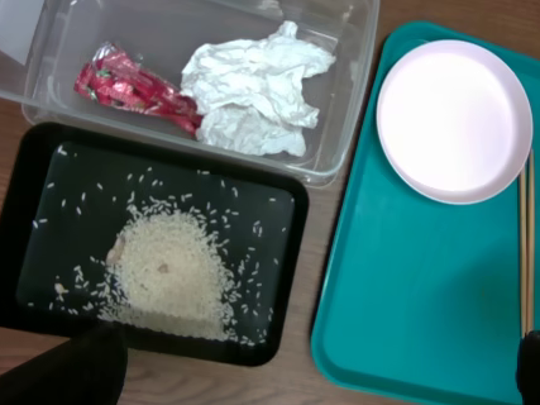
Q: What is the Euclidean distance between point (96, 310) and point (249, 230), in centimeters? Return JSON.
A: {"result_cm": 16.9}
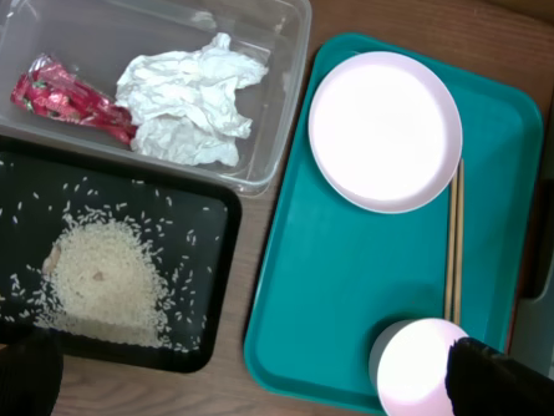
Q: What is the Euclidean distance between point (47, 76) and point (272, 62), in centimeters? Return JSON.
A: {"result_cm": 23.3}
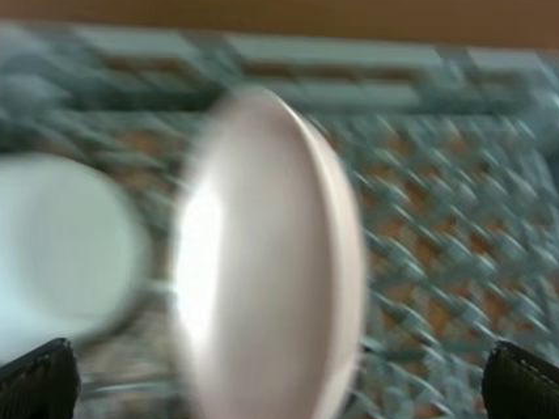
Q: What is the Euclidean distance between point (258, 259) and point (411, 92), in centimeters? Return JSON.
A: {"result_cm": 20.9}
